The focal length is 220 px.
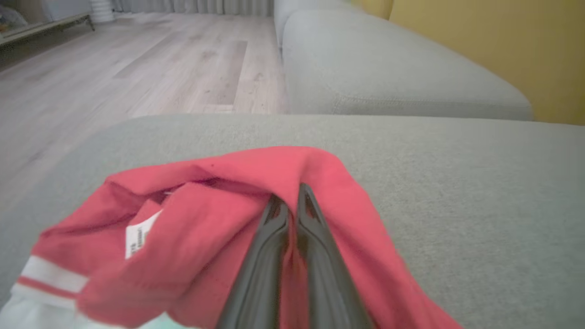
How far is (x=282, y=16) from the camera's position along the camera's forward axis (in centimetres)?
143.7

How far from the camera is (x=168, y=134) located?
10.02 inches

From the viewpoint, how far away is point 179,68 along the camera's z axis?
53.30 inches

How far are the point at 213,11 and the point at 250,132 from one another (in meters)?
3.334

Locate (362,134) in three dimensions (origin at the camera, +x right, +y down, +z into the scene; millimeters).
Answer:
(84, -49, 268)

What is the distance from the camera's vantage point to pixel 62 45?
160.6 cm

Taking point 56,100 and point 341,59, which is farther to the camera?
point 56,100

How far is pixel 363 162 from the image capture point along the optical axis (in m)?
0.225

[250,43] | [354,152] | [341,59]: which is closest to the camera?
[354,152]

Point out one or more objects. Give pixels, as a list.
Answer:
- garment [219,219]

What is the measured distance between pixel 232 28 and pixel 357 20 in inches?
69.61

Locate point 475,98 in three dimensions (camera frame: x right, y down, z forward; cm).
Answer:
(40.7, -17.2, 48.3)

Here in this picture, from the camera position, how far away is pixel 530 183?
0.215 meters

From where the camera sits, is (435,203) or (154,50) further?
(154,50)

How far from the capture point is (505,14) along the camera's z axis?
24.38 inches

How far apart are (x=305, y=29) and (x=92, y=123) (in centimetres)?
93.9

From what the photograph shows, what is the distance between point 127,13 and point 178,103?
2.674 m

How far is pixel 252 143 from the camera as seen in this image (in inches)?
9.59
